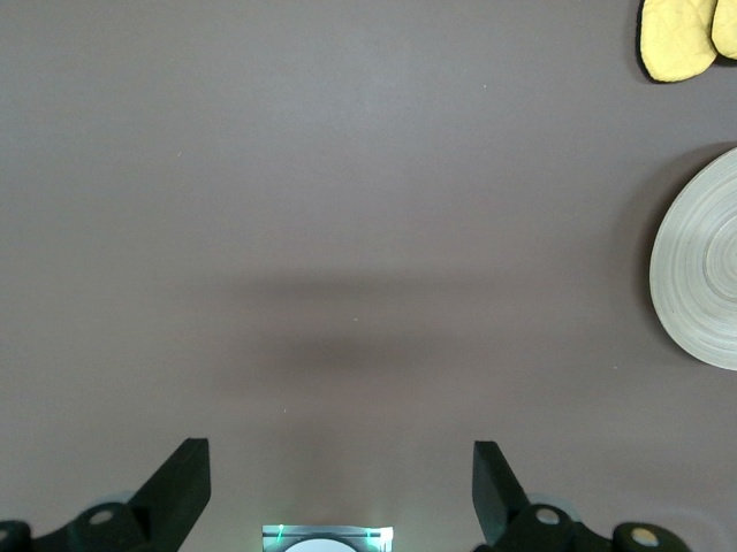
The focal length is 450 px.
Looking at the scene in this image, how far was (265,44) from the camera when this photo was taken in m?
0.51

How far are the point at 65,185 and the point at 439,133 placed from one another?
1.504 feet

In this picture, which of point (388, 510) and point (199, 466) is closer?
point (199, 466)

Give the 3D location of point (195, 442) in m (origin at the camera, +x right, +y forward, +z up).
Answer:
(-0.058, 0.145, -0.053)

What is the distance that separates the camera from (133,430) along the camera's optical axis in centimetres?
61.7

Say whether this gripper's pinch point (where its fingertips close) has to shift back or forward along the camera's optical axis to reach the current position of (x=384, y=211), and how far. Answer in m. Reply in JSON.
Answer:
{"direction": "forward", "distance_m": 0.387}

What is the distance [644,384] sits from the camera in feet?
2.03

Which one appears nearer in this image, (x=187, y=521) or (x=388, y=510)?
(x=187, y=521)

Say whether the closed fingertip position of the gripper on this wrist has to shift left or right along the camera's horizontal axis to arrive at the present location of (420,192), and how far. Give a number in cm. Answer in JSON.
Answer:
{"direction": "right", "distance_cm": 7.0}

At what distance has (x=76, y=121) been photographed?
0.52m

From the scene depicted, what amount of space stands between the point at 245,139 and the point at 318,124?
0.290ft

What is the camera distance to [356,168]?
539mm

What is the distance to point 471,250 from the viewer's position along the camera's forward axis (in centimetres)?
56.7

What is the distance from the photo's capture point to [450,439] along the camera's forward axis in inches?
24.85

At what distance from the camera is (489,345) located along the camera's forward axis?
0.60 meters

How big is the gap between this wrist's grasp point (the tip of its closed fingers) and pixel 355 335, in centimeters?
42.5

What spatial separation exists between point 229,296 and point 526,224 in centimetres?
38.9

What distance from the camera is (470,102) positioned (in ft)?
1.73

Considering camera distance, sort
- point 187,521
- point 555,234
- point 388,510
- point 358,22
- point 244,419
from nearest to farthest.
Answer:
point 187,521 < point 358,22 < point 555,234 < point 244,419 < point 388,510

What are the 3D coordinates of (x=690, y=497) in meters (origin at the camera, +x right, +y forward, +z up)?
(0.477, 0.663, -0.325)

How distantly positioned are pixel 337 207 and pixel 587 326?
0.37m

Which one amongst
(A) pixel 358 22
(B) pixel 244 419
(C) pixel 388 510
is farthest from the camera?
(C) pixel 388 510

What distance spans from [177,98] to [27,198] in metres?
0.23

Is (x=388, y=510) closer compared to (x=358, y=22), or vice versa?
(x=358, y=22)

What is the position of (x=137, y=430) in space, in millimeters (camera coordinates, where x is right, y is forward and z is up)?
(-327, 617, -209)

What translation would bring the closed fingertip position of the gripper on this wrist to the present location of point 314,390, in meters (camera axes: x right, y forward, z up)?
(-0.067, 0.443, -0.087)

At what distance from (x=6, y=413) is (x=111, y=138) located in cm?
40.8
